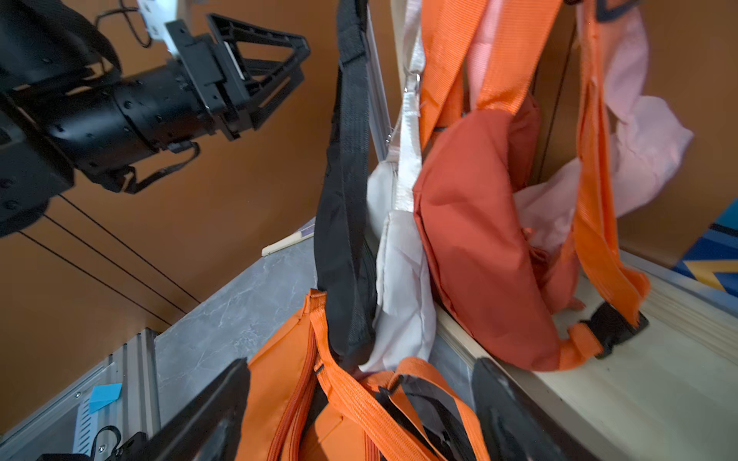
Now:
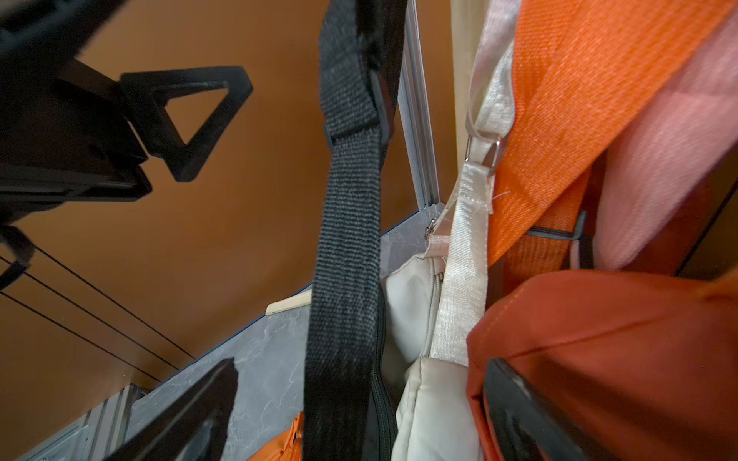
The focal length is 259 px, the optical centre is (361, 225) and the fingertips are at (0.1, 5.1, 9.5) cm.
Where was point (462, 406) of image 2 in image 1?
[412, 228]
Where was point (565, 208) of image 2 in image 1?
[453, 109]
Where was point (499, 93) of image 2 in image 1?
[418, 50]
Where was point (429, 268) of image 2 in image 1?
[389, 168]
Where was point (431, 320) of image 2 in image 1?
[393, 195]
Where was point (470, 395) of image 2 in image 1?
[415, 215]
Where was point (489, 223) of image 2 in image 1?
[419, 123]
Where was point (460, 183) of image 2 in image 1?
[403, 105]
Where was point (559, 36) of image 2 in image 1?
[436, 19]
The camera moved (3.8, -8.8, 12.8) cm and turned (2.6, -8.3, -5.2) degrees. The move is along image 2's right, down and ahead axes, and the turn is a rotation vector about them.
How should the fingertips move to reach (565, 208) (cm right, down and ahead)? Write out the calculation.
Match in image 1: (453, 109)
Lens distortion: small, but non-square pixels can throw off triangulation
Depth by eye ~ 13.9 cm
Right of the camera = (x - centre x) * depth / focal length = (565 - 361) * 13.9 / 259 = 10.9 cm
Down from the camera = (y - centre y) * depth / focal length = (208 - 225) * 13.9 / 259 = -0.9 cm
From the fingertips = (right, down, depth) - fingertips = (10.9, -0.9, 13.9) - (0.1, 5.1, 9.5) = (10.8, -6.0, 4.4) cm
Between the fingers? no
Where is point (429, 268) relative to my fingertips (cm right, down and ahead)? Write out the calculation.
Match in image 1: (389, 168)
Lens distortion: small, but non-square pixels can throw off triangulation
Depth by eye ~ 22.5 cm
Right of the camera ~ 5.9 cm
Down from the camera ~ 3.5 cm
From the fingertips = (right, down, depth) - fingertips = (5.9, 3.5, 22.5) - (0.1, 5.1, 9.5) = (5.8, -1.6, 13.0) cm
Between the fingers? no
